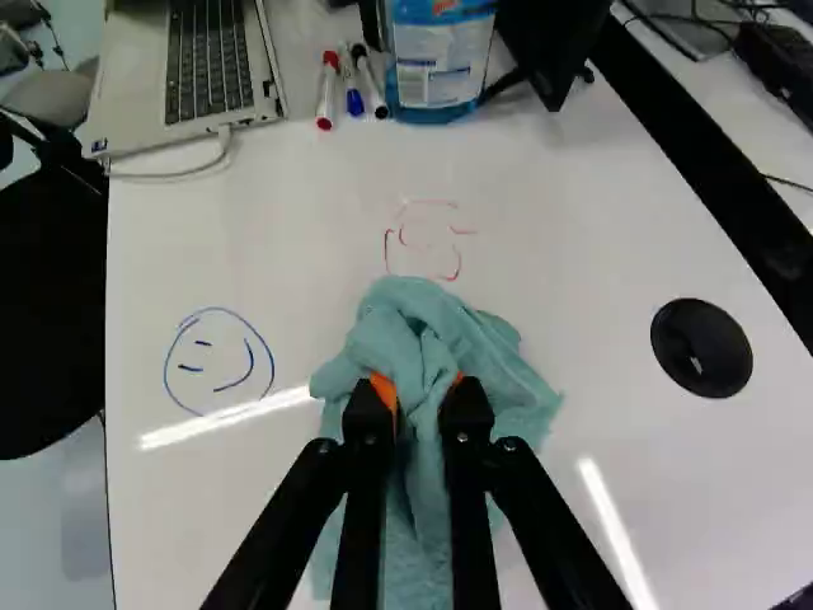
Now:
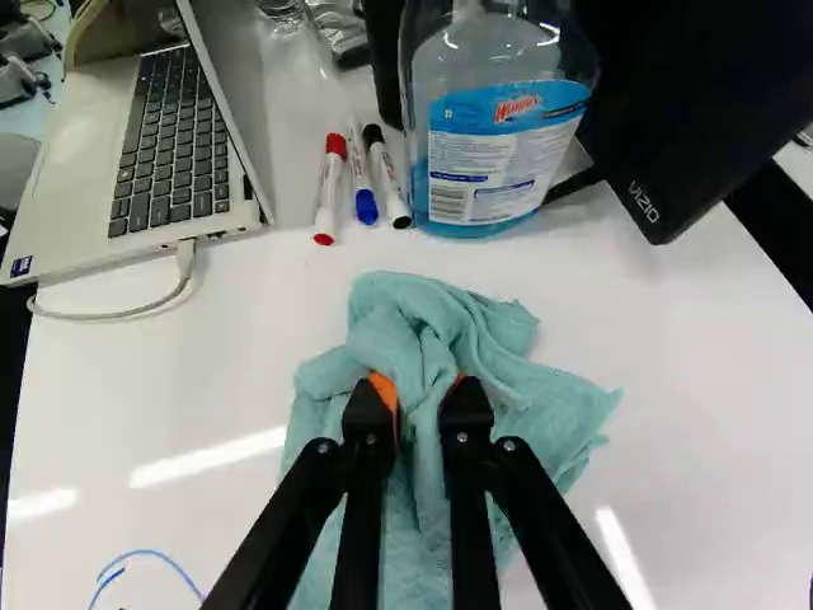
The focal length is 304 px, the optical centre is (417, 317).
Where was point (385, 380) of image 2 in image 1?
moved
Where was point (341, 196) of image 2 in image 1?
[335, 94]
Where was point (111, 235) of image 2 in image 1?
[167, 123]
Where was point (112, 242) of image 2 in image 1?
[168, 128]
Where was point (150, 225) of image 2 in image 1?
[196, 115]
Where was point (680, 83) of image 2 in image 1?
out of view
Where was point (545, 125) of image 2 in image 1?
[469, 20]
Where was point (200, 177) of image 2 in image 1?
[229, 82]
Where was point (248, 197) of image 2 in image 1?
[266, 95]
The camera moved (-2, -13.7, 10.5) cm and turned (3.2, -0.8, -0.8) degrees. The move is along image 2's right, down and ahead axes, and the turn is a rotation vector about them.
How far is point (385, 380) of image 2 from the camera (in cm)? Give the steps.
In image 1: it moved, so can't triangulate
Estimated depth ≈ 14.6 cm
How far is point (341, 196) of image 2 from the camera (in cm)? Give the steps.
In image 1: (335, 94)
Lens distortion: small
Corrected for the turn = (335, 94) rotated by (-3.2, 0.8, 0.8) degrees = (345, 119)
Disparity in y = 119 − 196 = -77 px
Pixels from centre = 119 − 317 = -198 px
Depth = (focal length × move down − pixels from centre × move ahead) / disparity = (304 × (-13.7) − (-198) × 10.5) / (-77) = (-4164.8 − (-2079)) / (-77) = -2085.8 / (-77) = 27.1 cm
